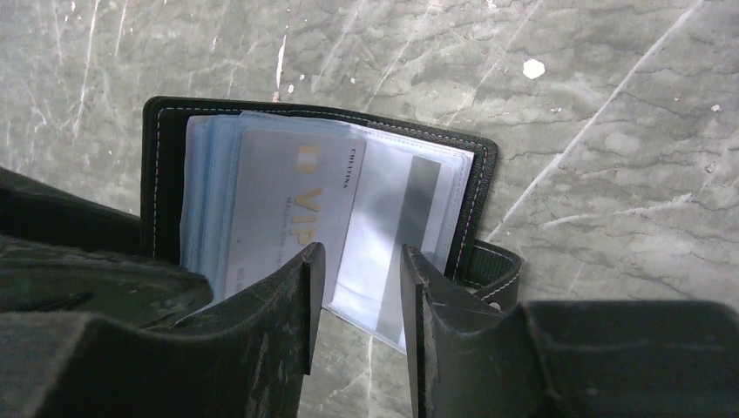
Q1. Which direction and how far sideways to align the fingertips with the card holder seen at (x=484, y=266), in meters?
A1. Taken left-right from the claw, the card holder seen at (x=484, y=266) is located 0.050 meters to the right.

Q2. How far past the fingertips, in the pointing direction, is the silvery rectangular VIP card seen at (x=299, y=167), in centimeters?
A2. Along the gripper's pointing direction, the silvery rectangular VIP card seen at (x=299, y=167) lies ahead of the fingertips by 2.5 centimeters.

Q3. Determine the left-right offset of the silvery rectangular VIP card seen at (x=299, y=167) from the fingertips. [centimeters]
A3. The left/right gap between the gripper fingers and the silvery rectangular VIP card seen at (x=299, y=167) measures 2.4 centimeters to the left.

